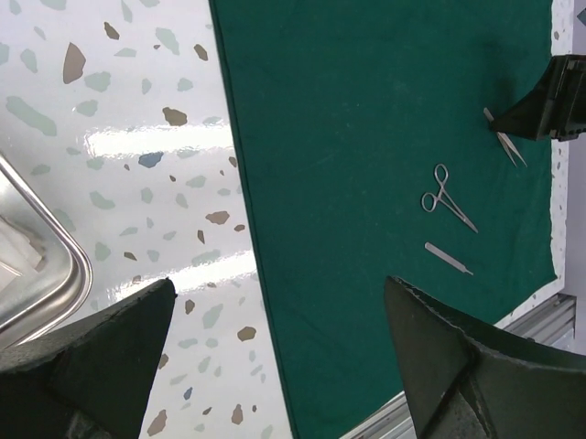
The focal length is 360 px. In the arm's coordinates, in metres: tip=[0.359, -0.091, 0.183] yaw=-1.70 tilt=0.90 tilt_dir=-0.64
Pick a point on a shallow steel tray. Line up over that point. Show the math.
Shallow steel tray: pixel (37, 302)
Where the gripper would land: (176, 236)
Error right in the image ≈ -0.095 m
Error up in the image ≈ -0.040 m
Image right, in the arm's axes = (cos(yaw), sin(yaw)) = (cos(-1.70), sin(-1.70)) = (-0.129, -0.992)
Image up, in the arm's axes = (-sin(yaw), cos(yaw)) = (0.992, -0.129)
Move = error right × image right + error up × image up = -0.095 × (-0.129, -0.992) + (-0.040) × (0.992, -0.129) = (-0.027, 0.099) m
New position = tip + move = (0.359, -0.091) + (-0.027, 0.099) = (0.332, 0.008) m
Distance to move = √((-0.027)² + 0.099²) = 0.103 m
Lined up before the move (within 0.02 m)? 0.103 ≥ 0.02, so no
